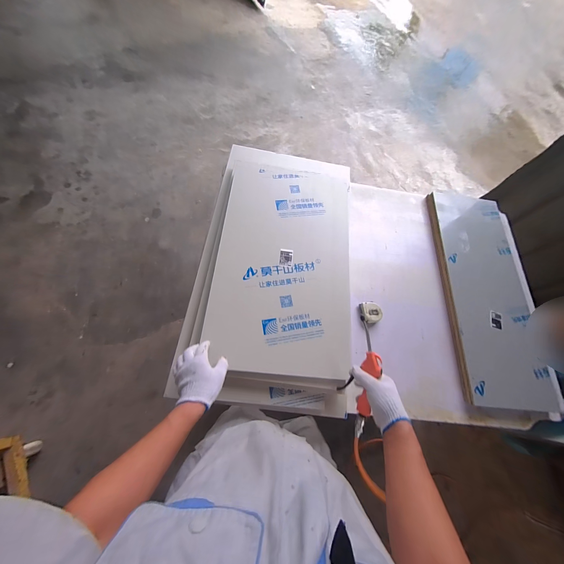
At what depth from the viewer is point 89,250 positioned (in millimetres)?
1543

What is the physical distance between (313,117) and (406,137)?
834 millimetres

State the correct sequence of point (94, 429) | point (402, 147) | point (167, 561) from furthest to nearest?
point (402, 147) > point (94, 429) > point (167, 561)

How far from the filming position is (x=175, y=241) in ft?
5.270

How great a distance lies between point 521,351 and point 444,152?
190.8 centimetres

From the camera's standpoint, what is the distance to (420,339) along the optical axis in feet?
2.474

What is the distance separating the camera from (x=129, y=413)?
1.225 m

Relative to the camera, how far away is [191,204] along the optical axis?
171.8 centimetres

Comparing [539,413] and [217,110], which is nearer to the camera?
[539,413]

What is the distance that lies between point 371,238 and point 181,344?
0.739 m

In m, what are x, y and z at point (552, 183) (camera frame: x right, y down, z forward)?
(1.285, -0.468, 1.133)

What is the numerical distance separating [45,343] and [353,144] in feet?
8.396

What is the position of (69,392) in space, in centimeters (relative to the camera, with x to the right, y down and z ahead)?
(-111.2, 57.9, 124.3)

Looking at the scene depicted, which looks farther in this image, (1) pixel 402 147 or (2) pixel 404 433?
(1) pixel 402 147

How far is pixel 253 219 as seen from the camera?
75.8cm

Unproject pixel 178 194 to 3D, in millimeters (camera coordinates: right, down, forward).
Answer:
(-755, -636, 1739)

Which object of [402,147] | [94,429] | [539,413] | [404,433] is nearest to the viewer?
[404,433]

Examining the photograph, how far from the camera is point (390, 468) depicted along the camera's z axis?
0.429 meters

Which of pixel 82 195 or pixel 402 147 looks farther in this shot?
pixel 402 147

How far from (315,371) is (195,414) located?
0.989 ft

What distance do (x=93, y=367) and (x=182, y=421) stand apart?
48.19 inches

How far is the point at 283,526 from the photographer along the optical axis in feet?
0.789

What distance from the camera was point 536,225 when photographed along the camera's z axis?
1.193m
